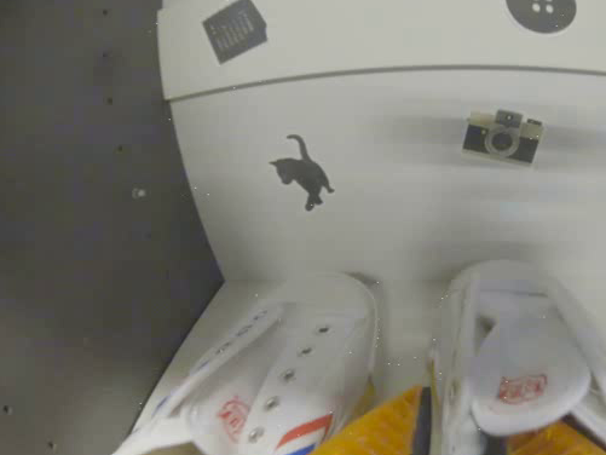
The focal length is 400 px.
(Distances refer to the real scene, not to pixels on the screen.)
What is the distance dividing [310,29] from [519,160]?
149 mm

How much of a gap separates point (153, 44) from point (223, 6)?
5.3cm

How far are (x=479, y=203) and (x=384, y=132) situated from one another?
0.247 ft

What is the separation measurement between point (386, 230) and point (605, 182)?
0.143 metres

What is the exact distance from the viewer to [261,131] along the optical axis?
0.236 metres

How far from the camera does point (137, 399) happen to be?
19.5cm

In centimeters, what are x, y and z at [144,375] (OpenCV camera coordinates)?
(-10.2, 9.3, 20.7)

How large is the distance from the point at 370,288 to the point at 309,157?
108mm

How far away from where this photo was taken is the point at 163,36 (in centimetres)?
22.4

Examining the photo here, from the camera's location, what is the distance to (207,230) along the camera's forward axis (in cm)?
28.7

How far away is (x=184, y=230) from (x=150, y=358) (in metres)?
0.098

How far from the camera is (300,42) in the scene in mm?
204

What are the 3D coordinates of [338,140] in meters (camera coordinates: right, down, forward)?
(0.018, -0.057, 0.225)

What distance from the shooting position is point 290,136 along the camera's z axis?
23.2 cm

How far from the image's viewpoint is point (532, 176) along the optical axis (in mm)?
199

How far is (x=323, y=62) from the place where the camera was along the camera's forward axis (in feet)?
0.675

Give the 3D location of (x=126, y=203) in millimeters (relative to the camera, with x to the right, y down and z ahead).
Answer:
(-106, -16, 216)

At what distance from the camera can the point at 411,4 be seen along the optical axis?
0.578ft
